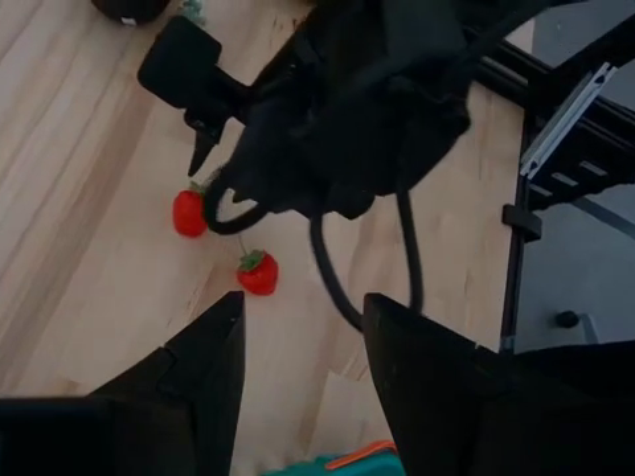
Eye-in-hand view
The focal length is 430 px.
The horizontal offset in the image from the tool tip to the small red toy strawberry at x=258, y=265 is 0.018 m to the left.
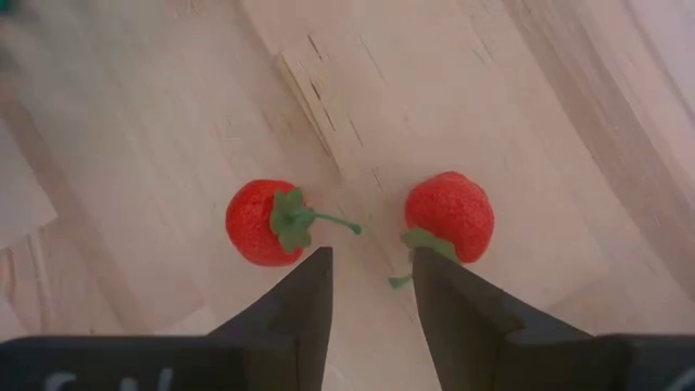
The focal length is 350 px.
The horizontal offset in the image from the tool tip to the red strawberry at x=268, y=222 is 0.041 m to the left.
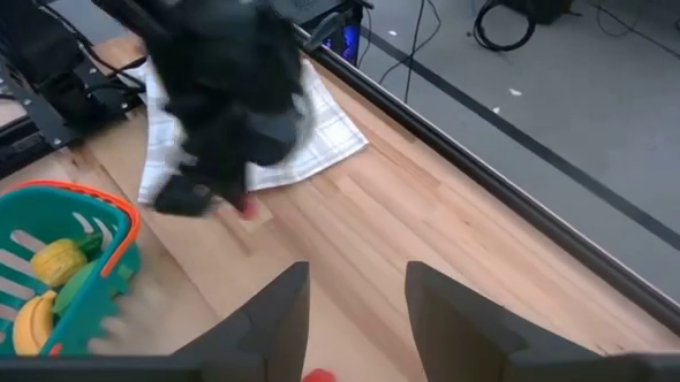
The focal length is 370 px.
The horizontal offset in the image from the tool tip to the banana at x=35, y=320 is 0.328 m to the left.
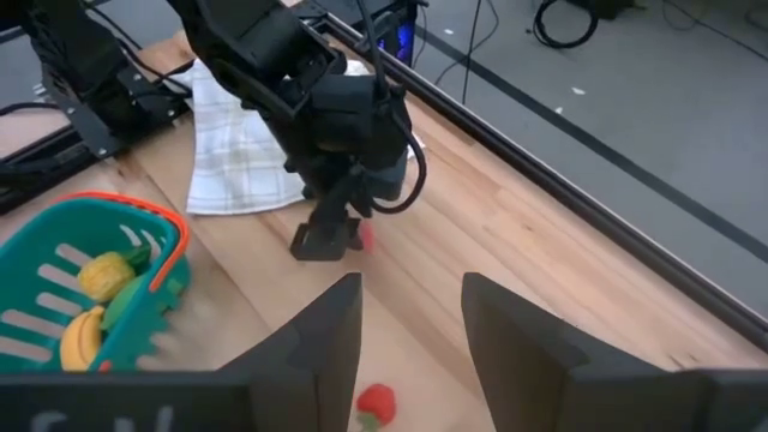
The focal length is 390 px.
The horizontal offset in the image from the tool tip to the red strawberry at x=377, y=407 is 0.014 m to the left.
